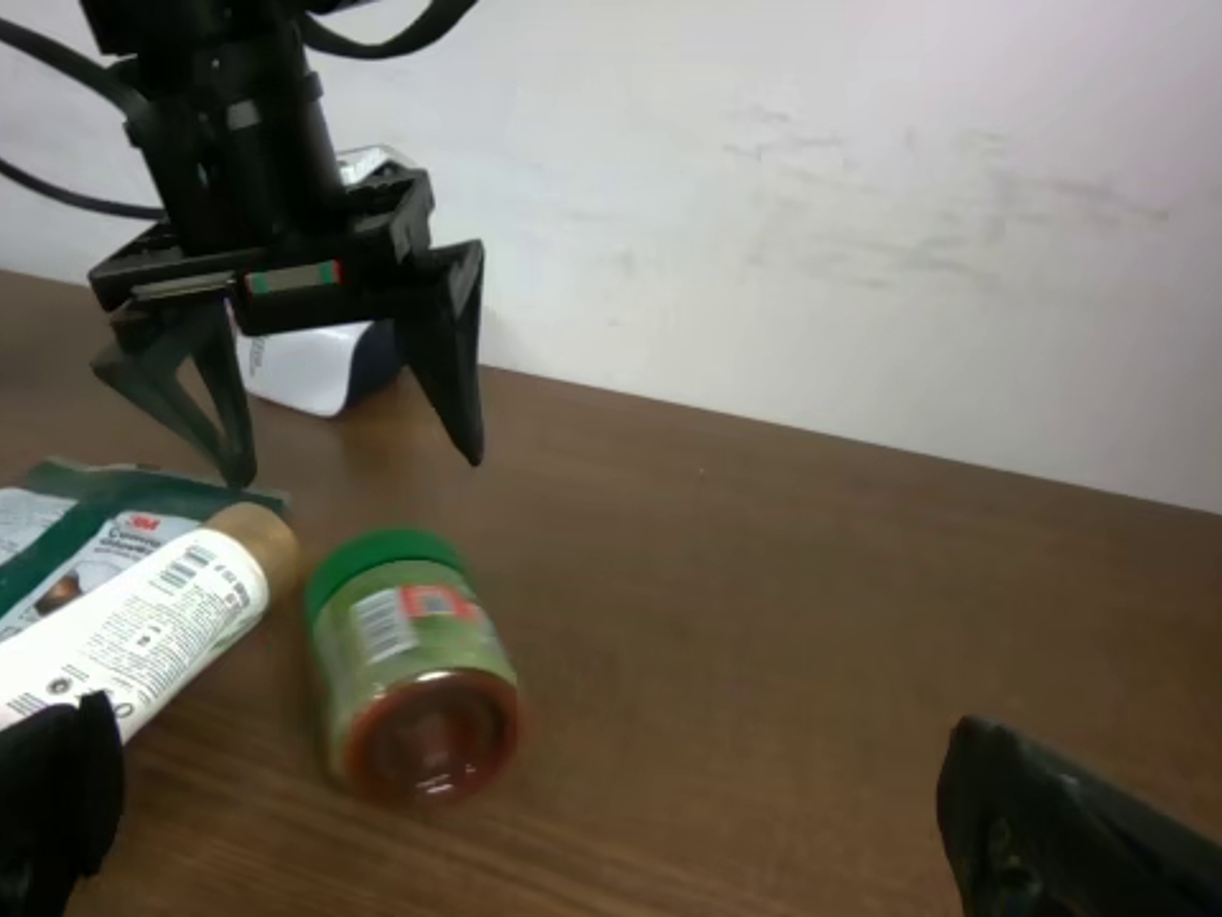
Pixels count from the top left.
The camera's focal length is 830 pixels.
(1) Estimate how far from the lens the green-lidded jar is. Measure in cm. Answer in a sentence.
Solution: Along the camera's viewing axis, the green-lidded jar is 26.2 centimetres out.
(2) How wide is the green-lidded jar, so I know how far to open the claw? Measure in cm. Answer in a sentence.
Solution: The width of the green-lidded jar is 6.0 centimetres.
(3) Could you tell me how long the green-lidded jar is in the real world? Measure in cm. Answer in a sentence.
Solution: Based on the photo, the length of the green-lidded jar is estimated at 9.7 centimetres.
